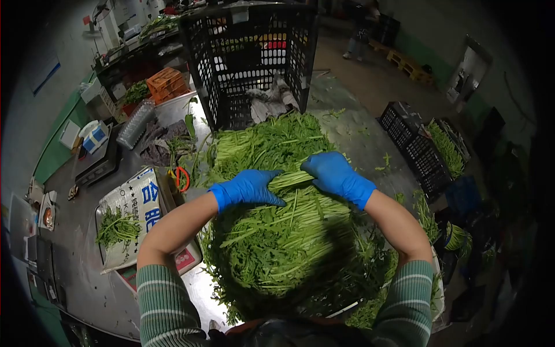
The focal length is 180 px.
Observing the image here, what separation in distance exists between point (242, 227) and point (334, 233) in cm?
21.9

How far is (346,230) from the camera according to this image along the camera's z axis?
396mm

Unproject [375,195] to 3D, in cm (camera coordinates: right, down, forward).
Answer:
(18.3, 3.4, 27.6)

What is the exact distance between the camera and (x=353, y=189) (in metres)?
0.299

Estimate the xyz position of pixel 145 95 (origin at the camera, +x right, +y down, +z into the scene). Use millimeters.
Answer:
(-1615, -1038, 1648)

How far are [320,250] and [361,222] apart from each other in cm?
22.7

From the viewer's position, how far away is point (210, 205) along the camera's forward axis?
0.928 ft

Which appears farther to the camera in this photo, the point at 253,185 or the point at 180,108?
the point at 180,108

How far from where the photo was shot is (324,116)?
0.734 m

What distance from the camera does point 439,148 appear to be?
2.680ft

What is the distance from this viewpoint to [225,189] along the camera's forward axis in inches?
12.09

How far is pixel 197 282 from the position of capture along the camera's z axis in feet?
1.402

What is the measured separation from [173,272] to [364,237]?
0.534 meters

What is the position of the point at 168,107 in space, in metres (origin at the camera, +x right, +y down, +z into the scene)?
(-0.559, -0.372, 0.787)

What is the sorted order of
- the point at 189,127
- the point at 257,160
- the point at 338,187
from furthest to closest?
the point at 189,127
the point at 257,160
the point at 338,187

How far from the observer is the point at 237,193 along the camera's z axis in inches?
12.50

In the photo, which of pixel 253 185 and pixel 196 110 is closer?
pixel 253 185

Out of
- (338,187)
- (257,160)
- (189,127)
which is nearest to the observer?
(338,187)

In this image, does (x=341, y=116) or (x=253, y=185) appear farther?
(x=341, y=116)

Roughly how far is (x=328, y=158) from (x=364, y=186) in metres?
0.088

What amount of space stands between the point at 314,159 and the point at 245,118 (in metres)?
0.469

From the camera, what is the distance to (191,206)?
0.268m

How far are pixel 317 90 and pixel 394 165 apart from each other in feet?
1.777
